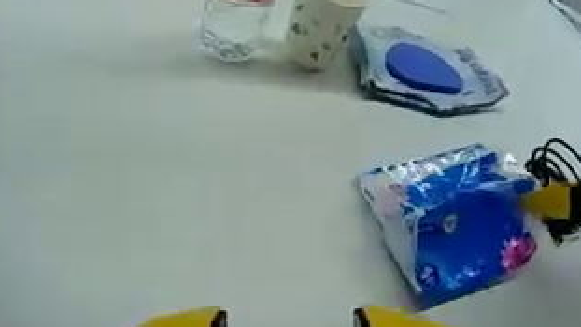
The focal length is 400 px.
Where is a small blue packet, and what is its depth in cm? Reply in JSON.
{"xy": [449, 208], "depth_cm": 25.9}
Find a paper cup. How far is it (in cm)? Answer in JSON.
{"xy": [331, 0], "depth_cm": 30.7}
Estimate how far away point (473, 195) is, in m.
0.266
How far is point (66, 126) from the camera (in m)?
0.242
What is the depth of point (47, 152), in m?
0.224
